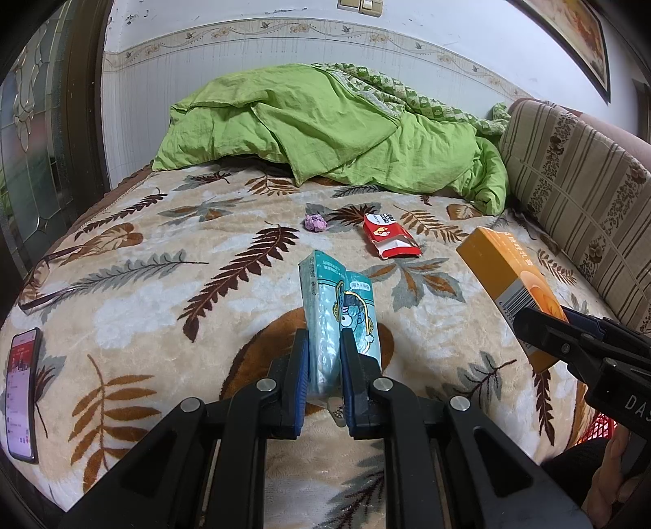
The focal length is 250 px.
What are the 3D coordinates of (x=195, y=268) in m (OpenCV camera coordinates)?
(-0.159, -0.003, 0.279)

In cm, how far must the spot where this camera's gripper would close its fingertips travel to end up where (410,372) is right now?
11.7

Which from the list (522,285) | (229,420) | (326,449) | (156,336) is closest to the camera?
(229,420)

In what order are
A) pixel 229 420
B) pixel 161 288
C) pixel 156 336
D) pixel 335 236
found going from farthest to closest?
pixel 335 236 → pixel 161 288 → pixel 156 336 → pixel 229 420

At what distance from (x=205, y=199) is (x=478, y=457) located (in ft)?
1.727

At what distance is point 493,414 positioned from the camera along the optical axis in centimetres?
16.0

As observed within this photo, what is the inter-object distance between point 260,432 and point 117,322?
235 mm

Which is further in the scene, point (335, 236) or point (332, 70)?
point (332, 70)

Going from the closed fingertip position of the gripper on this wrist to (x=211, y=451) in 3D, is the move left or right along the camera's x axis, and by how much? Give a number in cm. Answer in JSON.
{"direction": "left", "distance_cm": 3.6}

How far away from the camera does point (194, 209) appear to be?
40.6 cm

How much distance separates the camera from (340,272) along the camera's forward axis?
0.135m

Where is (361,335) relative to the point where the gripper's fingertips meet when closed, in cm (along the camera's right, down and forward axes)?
(2.0, 0.1, 0.3)

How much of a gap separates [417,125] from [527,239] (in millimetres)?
461

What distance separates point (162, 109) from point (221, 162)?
0.502 metres

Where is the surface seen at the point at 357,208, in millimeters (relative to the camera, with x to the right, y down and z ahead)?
(63, -122, 472)

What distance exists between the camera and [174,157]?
1.821ft

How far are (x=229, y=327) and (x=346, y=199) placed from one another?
0.378 meters

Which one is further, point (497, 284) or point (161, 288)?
point (161, 288)

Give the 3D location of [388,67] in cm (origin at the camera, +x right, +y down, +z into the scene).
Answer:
(24.6, -78.5, 70.2)

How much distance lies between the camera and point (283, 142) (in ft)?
1.669

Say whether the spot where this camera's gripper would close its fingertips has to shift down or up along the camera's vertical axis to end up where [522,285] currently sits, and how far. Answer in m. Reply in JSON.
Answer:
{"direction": "up", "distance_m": 0.027}

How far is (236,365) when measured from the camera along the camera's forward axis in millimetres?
186

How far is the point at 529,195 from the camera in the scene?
22.13 inches

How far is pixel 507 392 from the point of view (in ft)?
0.581

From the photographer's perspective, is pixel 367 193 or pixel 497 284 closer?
pixel 497 284

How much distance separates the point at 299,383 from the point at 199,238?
1.034 ft

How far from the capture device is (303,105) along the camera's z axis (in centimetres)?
50.7
